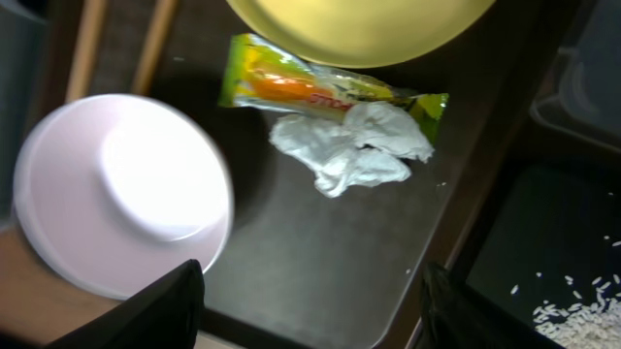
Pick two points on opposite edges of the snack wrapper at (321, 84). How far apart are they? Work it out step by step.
Physical size ≈ 13.7 cm
Opposite edges: (227, 68), (445, 106)
Apparent size = √((445 - 227)² + (106 - 68)²) = 221 px
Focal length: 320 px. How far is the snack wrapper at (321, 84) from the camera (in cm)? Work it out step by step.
Distance = focal length × physical size / apparent size = 320 × 13.7 / 221 = 19.8 cm
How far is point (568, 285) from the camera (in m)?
0.208
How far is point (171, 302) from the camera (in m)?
0.075
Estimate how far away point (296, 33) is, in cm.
19.3
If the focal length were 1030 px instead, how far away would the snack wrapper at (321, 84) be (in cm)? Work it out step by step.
Distance = focal length × physical size / apparent size = 1030 × 13.7 / 221 = 63.9 cm
